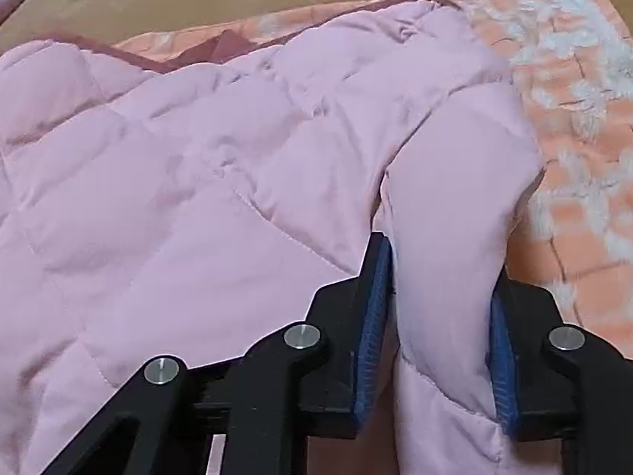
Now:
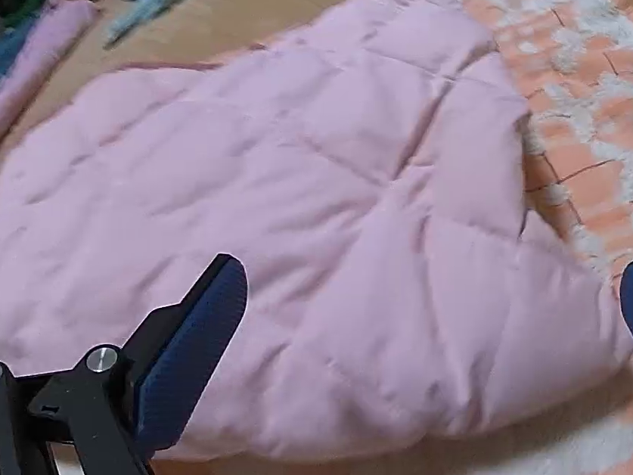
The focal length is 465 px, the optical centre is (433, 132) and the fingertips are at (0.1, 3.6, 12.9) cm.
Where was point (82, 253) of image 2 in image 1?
out of view
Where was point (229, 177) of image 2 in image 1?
[149, 242]
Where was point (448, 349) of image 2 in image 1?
out of view
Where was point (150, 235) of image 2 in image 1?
[44, 301]
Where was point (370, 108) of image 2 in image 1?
[340, 170]
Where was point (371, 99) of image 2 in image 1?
[343, 159]
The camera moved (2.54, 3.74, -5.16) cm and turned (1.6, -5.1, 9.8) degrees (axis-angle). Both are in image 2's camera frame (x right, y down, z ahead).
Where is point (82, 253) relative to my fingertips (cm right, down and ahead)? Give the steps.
Same point in image 1: out of view, so can't triangulate
Estimated depth ≈ 18.8 cm
Right of the camera ≈ -18.7 cm
Down from the camera ≈ 6.4 cm
Offset = (right, down, depth) - fingertips = (-18.7, 6.4, 18.8) - (0.1, 3.6, 12.9) = (-18.8, 2.8, 5.9) cm
Between the fingers? no
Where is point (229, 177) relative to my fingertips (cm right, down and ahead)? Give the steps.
Same point in image 1: (149, 242)
Lens distortion: too large to triangulate
Estimated depth ≈ 20.6 cm
Right of the camera ≈ -9.7 cm
Down from the camera ≈ 2.1 cm
Offset = (right, down, depth) - fingertips = (-9.7, 2.1, 20.6) - (0.1, 3.6, 12.9) = (-9.8, -1.5, 7.7) cm
Between the fingers? no
